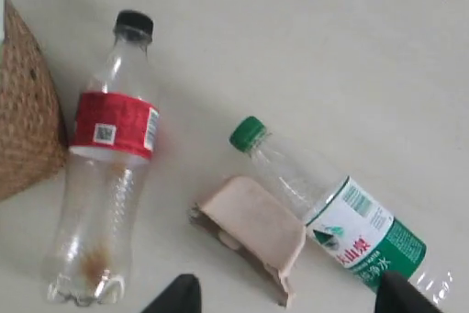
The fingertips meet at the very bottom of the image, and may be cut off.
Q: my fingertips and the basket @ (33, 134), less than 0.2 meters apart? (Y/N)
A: N
